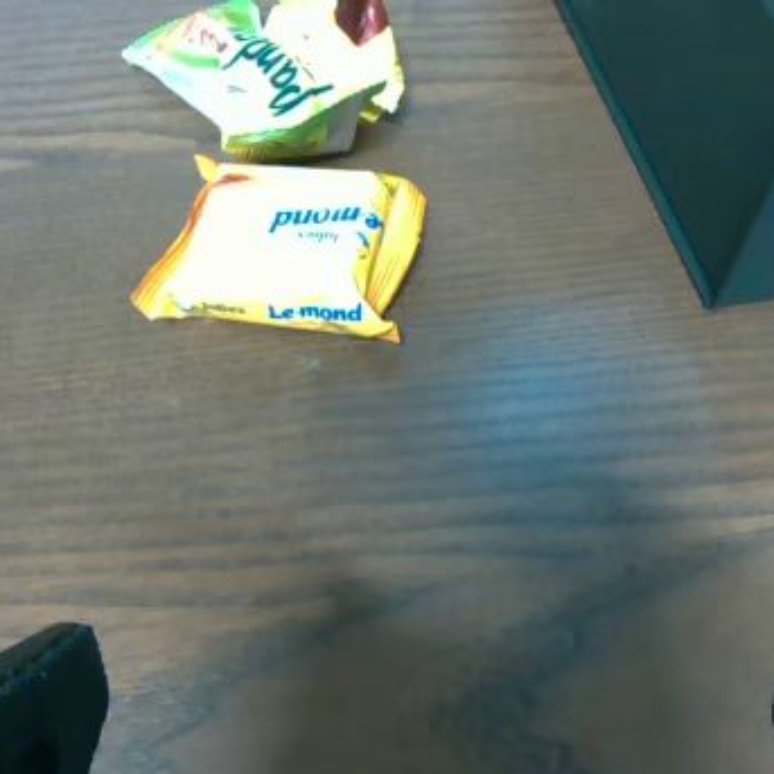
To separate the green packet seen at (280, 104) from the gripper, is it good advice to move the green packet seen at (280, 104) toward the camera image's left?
yes

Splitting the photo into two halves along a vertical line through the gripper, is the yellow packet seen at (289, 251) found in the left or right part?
left

